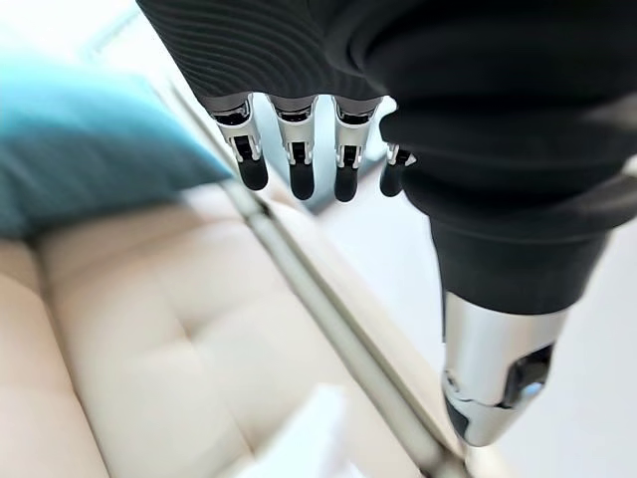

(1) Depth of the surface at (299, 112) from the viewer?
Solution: About 137 millimeters
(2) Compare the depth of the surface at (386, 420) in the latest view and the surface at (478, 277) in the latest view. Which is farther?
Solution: The surface at (386, 420) in the latest view
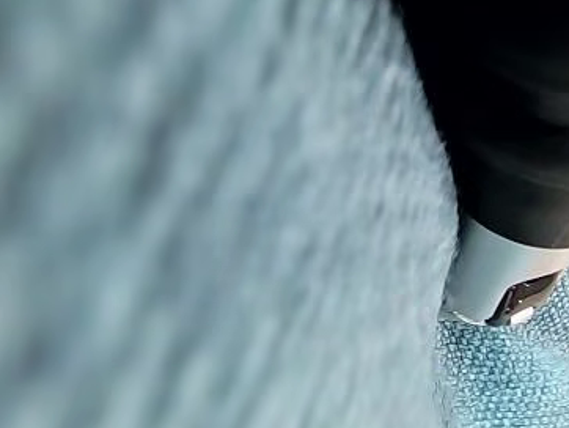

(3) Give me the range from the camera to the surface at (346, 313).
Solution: About 63 millimeters
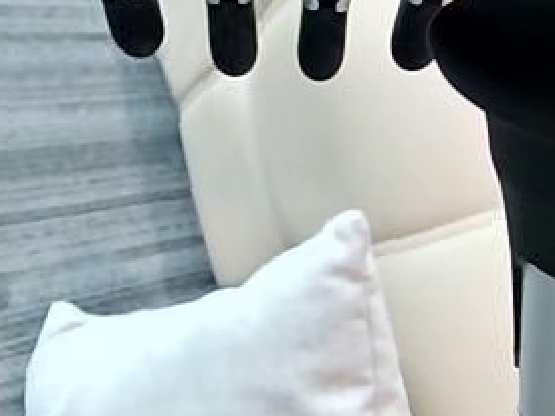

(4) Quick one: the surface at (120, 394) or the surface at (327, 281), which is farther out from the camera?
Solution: The surface at (120, 394)
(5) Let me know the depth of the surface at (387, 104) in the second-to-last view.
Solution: About 61 millimeters
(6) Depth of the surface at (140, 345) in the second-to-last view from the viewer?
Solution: About 49 millimeters
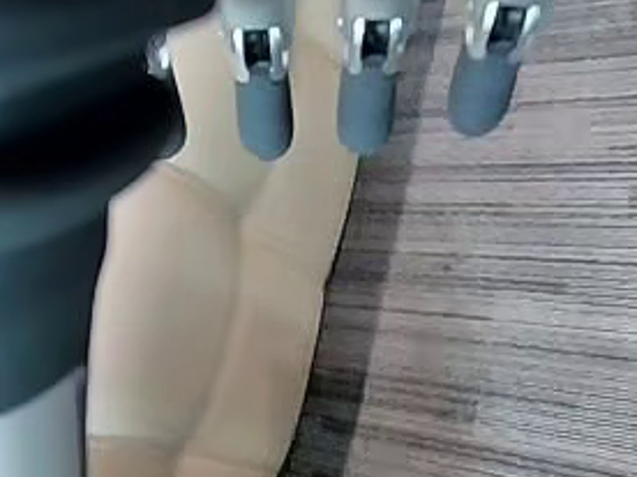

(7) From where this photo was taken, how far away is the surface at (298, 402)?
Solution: About 646 millimeters
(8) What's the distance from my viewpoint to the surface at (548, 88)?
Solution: About 749 millimeters
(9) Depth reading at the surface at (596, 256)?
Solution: About 674 millimeters
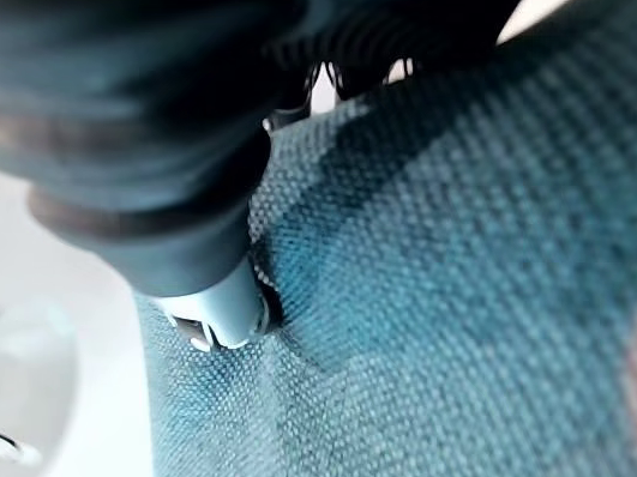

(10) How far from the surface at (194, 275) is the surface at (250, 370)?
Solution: About 54 millimeters
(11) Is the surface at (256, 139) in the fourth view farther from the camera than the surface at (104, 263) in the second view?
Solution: Yes
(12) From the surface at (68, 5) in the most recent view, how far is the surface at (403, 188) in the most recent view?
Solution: About 65 millimeters
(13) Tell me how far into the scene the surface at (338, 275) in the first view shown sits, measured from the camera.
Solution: About 602 millimeters
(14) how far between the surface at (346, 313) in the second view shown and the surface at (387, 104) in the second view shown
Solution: About 27 millimeters
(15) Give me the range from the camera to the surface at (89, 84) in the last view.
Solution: About 43 millimeters
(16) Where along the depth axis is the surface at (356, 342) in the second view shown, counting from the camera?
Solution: About 66 millimeters
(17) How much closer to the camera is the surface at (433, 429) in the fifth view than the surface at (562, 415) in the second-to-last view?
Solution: 558 millimeters
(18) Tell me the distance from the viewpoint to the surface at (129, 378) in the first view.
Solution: About 452 millimeters
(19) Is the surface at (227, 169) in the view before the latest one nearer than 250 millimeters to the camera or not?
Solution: No
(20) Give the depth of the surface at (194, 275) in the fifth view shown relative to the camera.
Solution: About 73 millimeters
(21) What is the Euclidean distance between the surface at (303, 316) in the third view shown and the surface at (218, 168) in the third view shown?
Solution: About 276 millimeters
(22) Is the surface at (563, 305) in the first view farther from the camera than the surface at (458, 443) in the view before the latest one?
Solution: No
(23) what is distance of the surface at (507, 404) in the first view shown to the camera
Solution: About 72 millimeters
